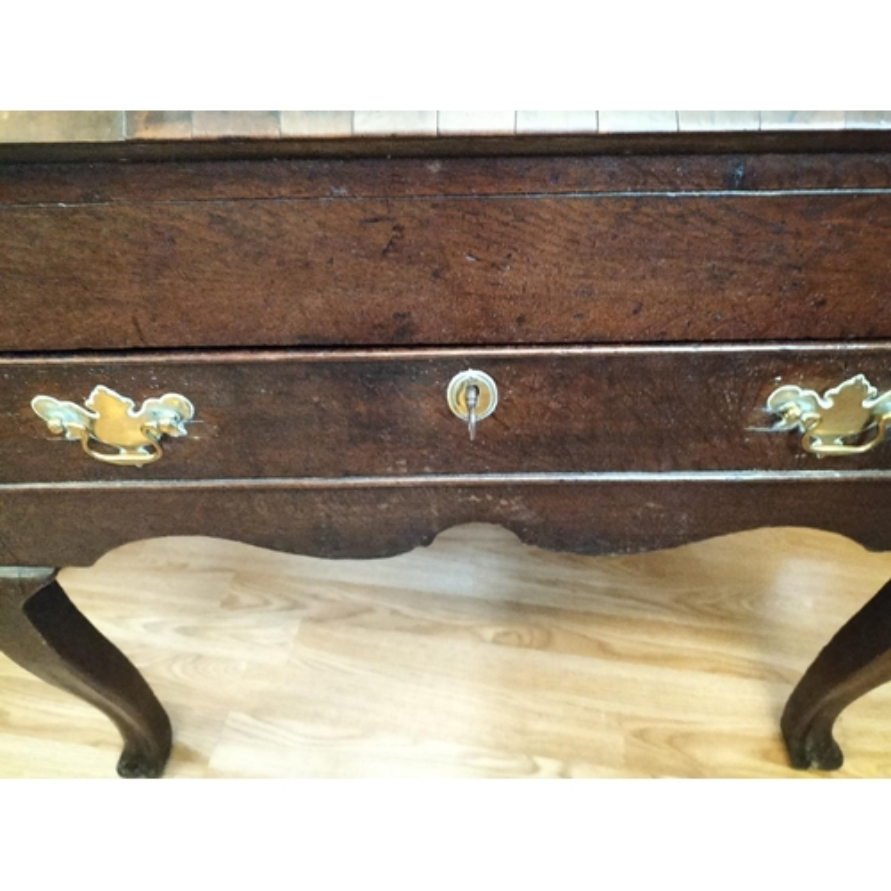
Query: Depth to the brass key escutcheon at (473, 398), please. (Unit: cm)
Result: Looks like 80.8 cm.
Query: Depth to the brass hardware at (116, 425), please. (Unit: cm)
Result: Looks like 82.1 cm.
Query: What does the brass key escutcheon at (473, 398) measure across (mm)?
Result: 34 mm or so.
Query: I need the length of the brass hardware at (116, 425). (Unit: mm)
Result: It comes to about 103 mm.
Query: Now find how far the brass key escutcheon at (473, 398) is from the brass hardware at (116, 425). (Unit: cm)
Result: 23.8 cm or so.
